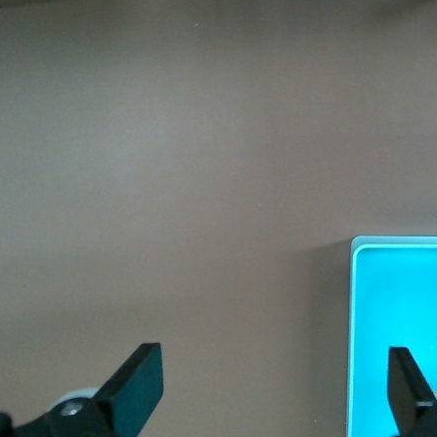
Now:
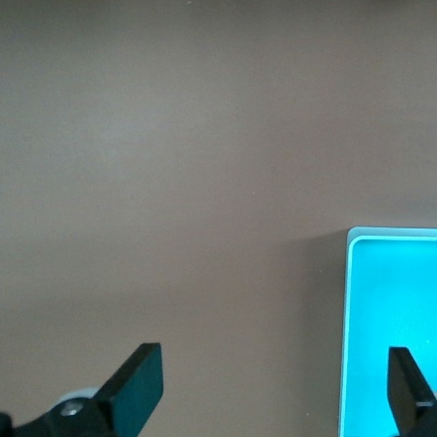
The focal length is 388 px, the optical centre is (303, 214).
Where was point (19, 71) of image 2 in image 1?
[35, 92]
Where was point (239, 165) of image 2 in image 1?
[246, 178]
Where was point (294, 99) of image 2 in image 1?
[298, 114]
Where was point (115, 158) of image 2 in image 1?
[126, 173]
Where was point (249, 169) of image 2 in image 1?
[255, 182]
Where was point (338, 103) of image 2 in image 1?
[340, 117]
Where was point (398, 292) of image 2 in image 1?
[402, 299]
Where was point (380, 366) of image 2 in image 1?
[386, 372]
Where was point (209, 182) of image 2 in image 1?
[216, 195]
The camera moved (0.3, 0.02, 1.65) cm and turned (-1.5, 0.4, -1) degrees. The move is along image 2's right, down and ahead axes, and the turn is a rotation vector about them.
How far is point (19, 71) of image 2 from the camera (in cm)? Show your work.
Same point in image 1: (35, 92)
Lens distortion: small
With the camera's turn undone = (35, 92) rotated by (1.5, -0.4, 1) degrees = (31, 75)
Shift in x = 31 - 19 = 12 px
Pixels from centre = 31 - 303 = -272 px
Depth = (focal length * move right - pixels from centre * move ahead) / shift = (388 * 0.3 - (-272) * 1.65) / 12 = (116.4 - (-448.8)) / 12 = 565.2 / 12 = 47.1 cm
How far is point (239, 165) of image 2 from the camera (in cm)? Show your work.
Same point in image 1: (246, 178)
Lens distortion: small
With the camera's turn undone = (246, 178) rotated by (1.5, -0.4, 1) degrees = (244, 167)
Shift in x = 244 - 239 = 5 px, too small to triangulate
Depth: about 48.4 cm
